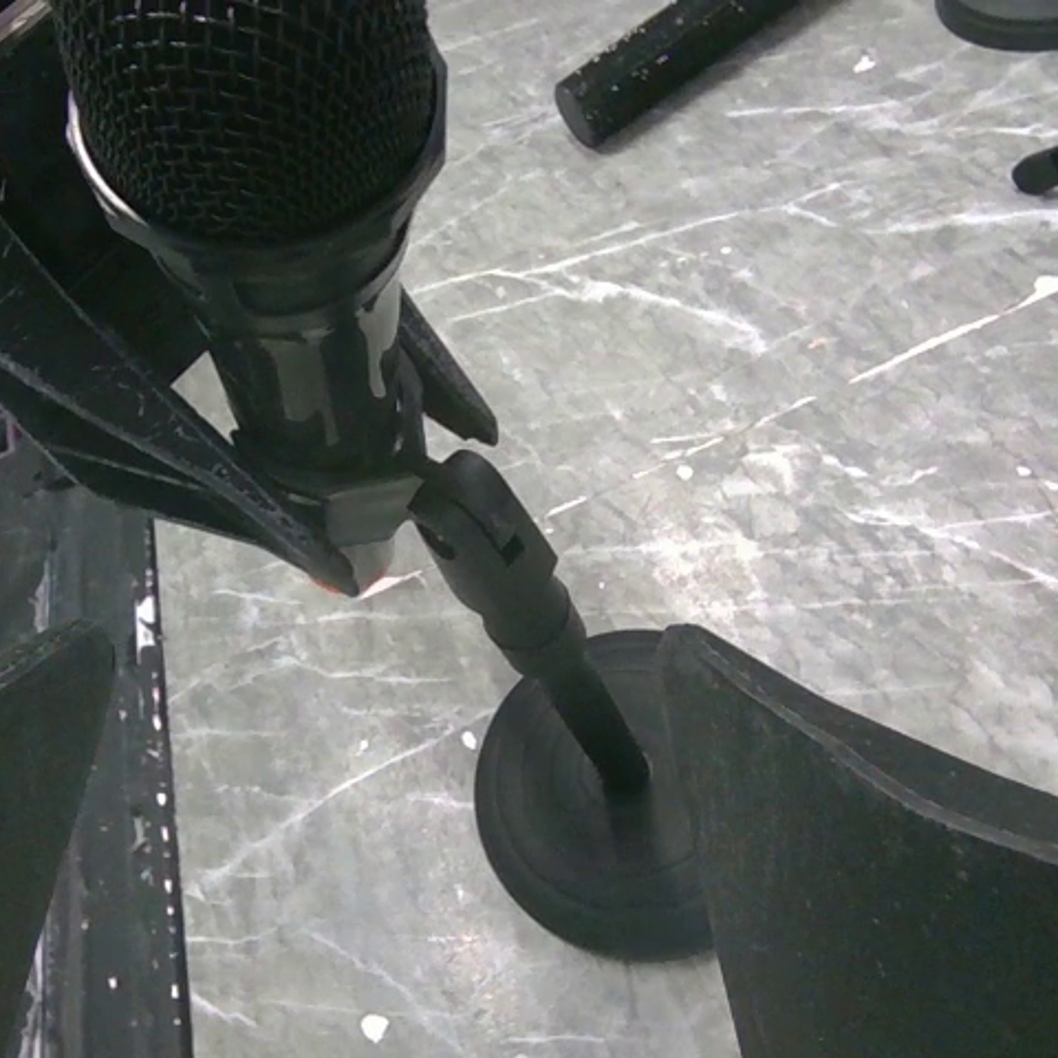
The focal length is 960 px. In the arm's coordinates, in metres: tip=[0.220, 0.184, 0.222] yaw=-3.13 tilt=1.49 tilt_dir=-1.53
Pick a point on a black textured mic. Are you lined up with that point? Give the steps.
Black textured mic: at (256, 109)
Where the gripper would land if lowered vertically: (640, 925)
Offset right in the image ≈ 0.016 m (measured parallel to the ground, though from here the point appears left of the landing spot)
Offset up in the image ≈ 0.028 m
Image right, in the arm's axes = (cos(yaw), sin(yaw)) = (cos(-3.13), sin(-3.13)) = (-1.000, -0.012)
Image up, in the arm's axes = (-sin(yaw), cos(yaw)) = (0.012, -1.000)
Move = offset right × image right + offset up × image up = 0.016 × (-1.000, -0.012) + 0.028 × (0.012, -1.000) = (-0.016, -0.028) m
New position = tip + move = (0.220, 0.184) + (-0.016, -0.028) = (0.204, 0.156) m
Distance to move = √((-0.016)² + (-0.028)²) = 0.032 m
Lined up (within 0.02 m)? 0.032 ≥ 0.02, so no
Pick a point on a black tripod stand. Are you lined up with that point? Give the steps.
Black tripod stand: at (1037, 177)
Where the gripper would land if lowered vertically: (640, 925)
Offset right in the image ≈ 0.205 m
Offset up in the image ≈ 0.278 m
Image right, in the arm's axes = (cos(yaw), sin(yaw)) = (cos(-3.13), sin(-3.13)) = (-1.000, -0.012)
Image up, in the arm's axes = (-sin(yaw), cos(yaw)) = (0.012, -1.000)
Move = offset right × image right + offset up × image up = 0.205 × (-1.000, -0.012) + 0.278 × (0.012, -1.000) = (-0.202, -0.280) m
New position = tip + move = (0.220, 0.184) + (-0.202, -0.280) = (0.018, -0.096) m
Distance to move = √((-0.202)² + (-0.280)²) = 0.345 m
Lined up (within 0.02 m)? 0.345 ≥ 0.02, so no
